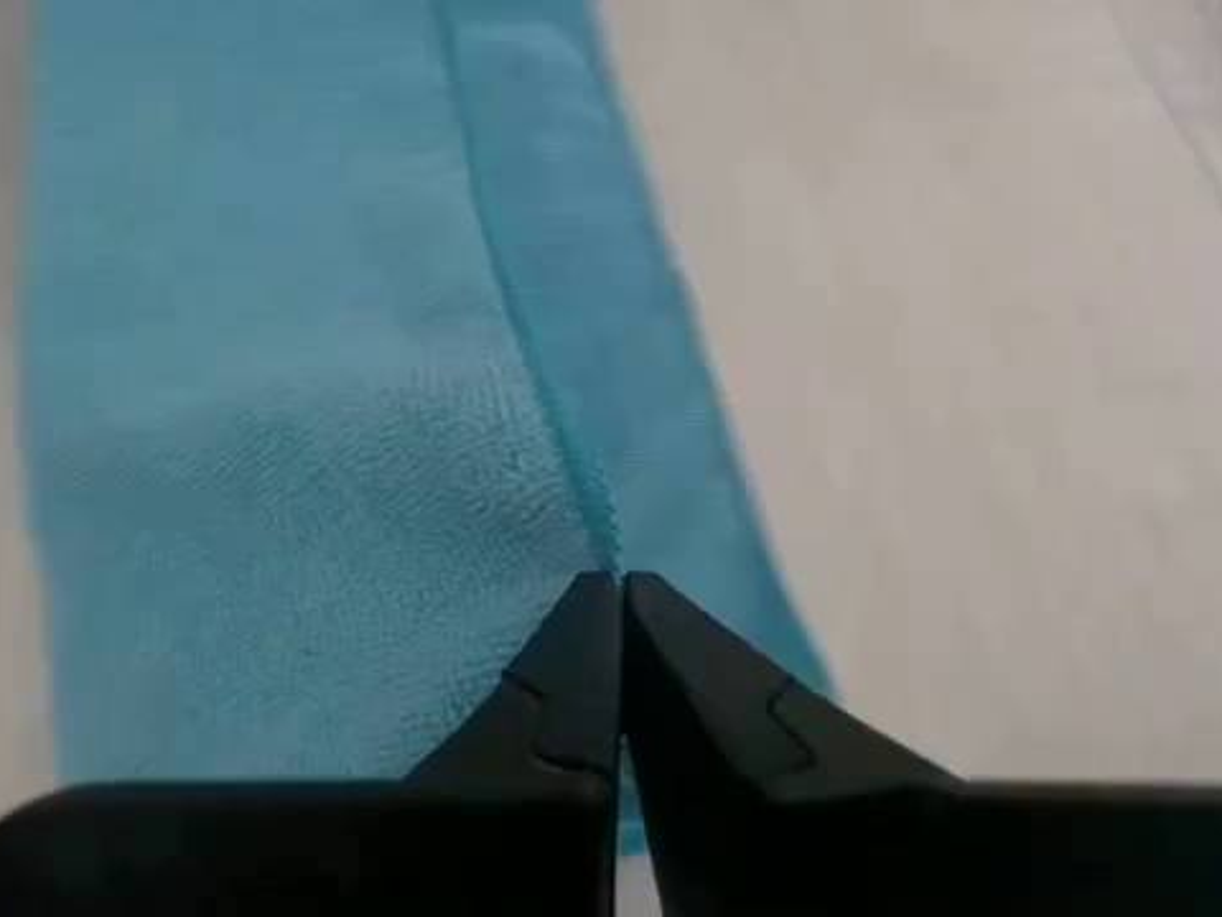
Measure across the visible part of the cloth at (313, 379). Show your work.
Physical size ≈ 17.4 cm
Opposite edges: (26, 408), (695, 341)
Size in the image = sqrt((695 - 26)^2 + (408 - 341)^2) = 672 px
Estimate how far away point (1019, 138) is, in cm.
28.2
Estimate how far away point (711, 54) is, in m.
0.281
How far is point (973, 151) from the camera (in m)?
0.277
